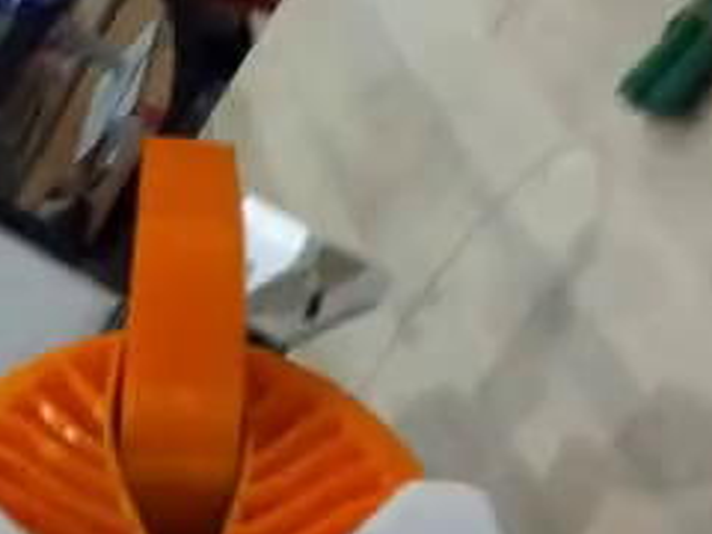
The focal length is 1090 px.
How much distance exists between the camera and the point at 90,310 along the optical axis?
377 millimetres

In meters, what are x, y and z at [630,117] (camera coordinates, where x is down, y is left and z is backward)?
(-0.065, -0.115, -0.503)

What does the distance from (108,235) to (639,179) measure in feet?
3.75

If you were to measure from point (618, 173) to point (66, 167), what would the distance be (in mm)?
1448

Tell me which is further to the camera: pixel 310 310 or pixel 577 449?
pixel 577 449

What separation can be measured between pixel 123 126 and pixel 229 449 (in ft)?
4.87

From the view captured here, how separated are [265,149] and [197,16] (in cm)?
77.7

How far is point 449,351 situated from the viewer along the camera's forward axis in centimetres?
54.5

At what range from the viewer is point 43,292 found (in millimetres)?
377

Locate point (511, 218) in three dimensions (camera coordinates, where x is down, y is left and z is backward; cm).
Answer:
(-2.3, -7.2, -54.7)

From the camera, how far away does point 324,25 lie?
84.0 centimetres

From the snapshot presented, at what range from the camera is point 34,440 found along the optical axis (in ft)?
0.49

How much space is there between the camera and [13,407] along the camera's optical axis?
0.16 m

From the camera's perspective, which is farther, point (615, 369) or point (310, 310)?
point (615, 369)

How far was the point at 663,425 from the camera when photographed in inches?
16.49

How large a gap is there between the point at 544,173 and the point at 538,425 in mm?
129

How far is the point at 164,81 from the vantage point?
155.4 centimetres

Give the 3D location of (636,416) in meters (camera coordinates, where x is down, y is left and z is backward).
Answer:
(0.056, -0.102, -0.430)

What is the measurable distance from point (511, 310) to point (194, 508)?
37.0cm

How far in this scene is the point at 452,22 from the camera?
26.55 inches
